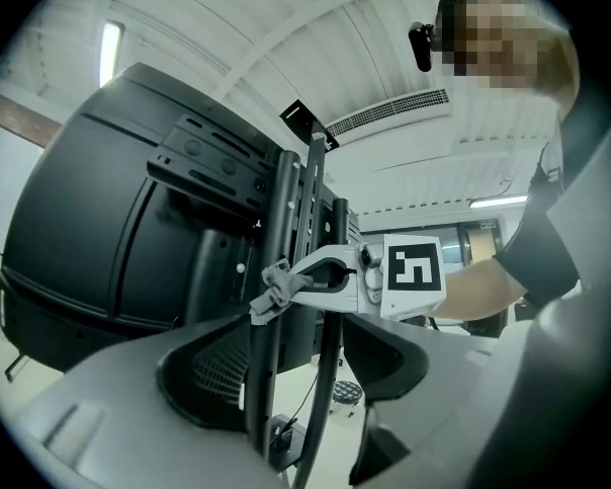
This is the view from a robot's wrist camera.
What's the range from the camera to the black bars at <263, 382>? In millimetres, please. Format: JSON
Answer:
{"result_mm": 181}
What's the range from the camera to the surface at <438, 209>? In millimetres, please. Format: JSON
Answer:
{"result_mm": 2620}
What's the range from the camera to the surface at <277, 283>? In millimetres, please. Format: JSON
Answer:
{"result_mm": 176}
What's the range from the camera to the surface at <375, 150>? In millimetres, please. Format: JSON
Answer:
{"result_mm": 1390}
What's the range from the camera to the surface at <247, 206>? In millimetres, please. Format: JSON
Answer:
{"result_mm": 252}
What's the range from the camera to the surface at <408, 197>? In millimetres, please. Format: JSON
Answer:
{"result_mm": 2621}
